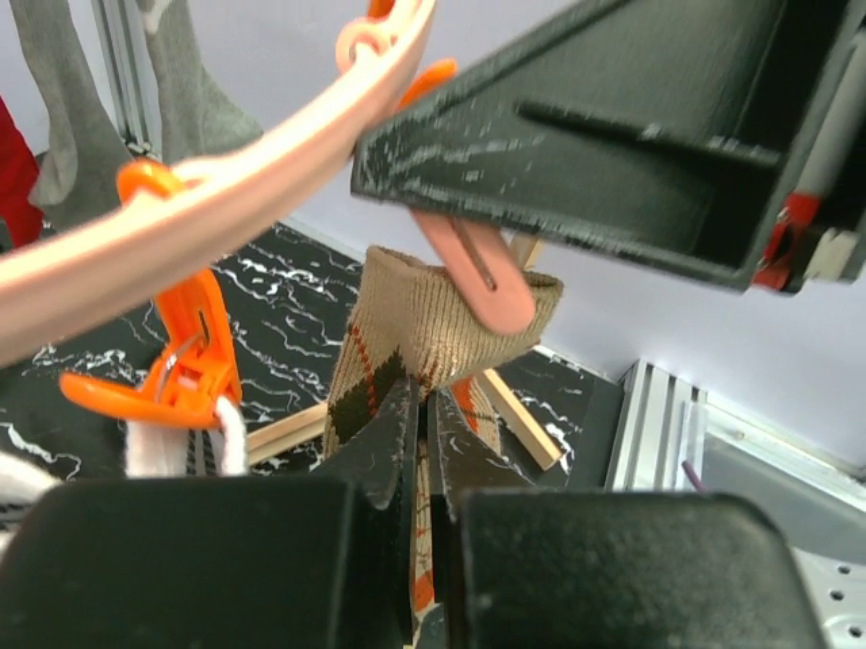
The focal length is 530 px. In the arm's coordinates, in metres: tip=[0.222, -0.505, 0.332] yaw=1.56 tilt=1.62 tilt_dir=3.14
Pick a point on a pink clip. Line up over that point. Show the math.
Pink clip: at (474, 264)
Where the gripper would land: (428, 397)
Offset right in the picture ≈ 0.000 m
Offset up in the picture ≈ 0.007 m
Picture right, in the arm's axes = (cos(yaw), sin(yaw)) = (cos(1.56), sin(1.56)) = (0.011, 1.000)
Picture up, in the arm's axes = (-sin(yaw), cos(yaw)) = (-1.000, 0.011)
Move = offset right × picture right + offset up × picture up = 0.000 × (0.011, 1.000) + 0.007 × (-1.000, 0.011) = (-0.007, 0.000) m
Target = tip + move = (0.222, -0.505) + (-0.007, 0.000) = (0.215, -0.505) m
Distance to move = √((-0.007)² + 0.000²) = 0.007 m
Already lined up (within 0.02 m)? 0.007 < 0.02, so yes
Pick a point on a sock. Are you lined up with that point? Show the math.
Sock: at (433, 325)
Where the gripper would land: (428, 397)
Offset right in the picture ≈ -0.005 m
Offset up in the picture ≈ 0.004 m
Picture right, in the arm's axes = (cos(yaw), sin(yaw)) = (cos(1.56), sin(1.56)) = (0.011, 1.000)
Picture up, in the arm's axes = (-sin(yaw), cos(yaw)) = (-1.000, 0.011)
Move = offset right × picture right + offset up × picture up = -0.005 × (0.011, 1.000) + 0.004 × (-1.000, 0.011) = (-0.004, -0.005) m
Target = tip + move = (0.222, -0.505) + (-0.004, -0.005) = (0.218, -0.510) m
Distance to move = √((-0.004)² + (-0.005)²) = 0.006 m
Lined up (within 0.02 m)? 0.006 < 0.02, so yes
